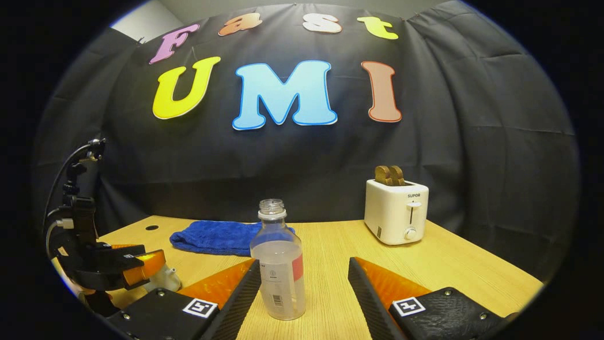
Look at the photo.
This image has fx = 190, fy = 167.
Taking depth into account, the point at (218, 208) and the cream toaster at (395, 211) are 60.3 centimeters apart.
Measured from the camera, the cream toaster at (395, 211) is 36.8 centimeters away.
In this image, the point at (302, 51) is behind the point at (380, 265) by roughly 35.0 centimeters.
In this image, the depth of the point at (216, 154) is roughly 64.7 centimeters.
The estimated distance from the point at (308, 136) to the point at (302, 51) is 45.5 centimeters.
